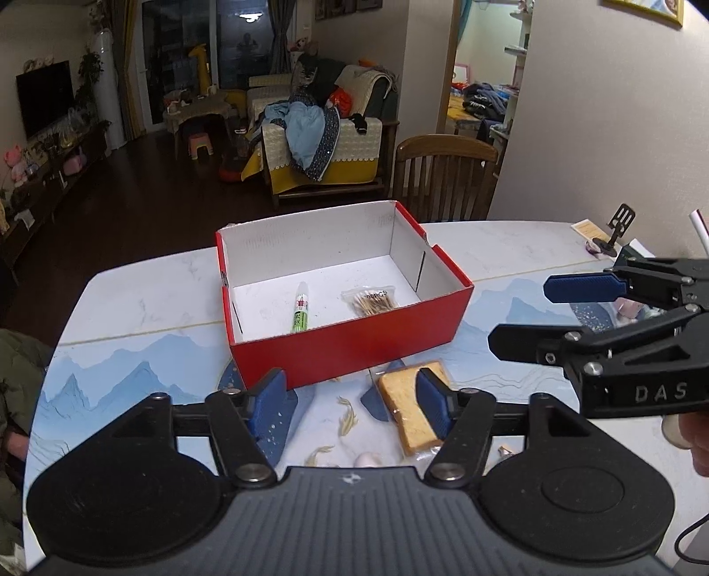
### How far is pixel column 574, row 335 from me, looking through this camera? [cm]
11.1 cm

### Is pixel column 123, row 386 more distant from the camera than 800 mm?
no

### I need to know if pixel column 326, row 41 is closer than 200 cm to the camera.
no

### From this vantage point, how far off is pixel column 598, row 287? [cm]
15.9 cm

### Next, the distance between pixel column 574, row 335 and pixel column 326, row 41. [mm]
4032 mm

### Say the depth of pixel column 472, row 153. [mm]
1129 mm

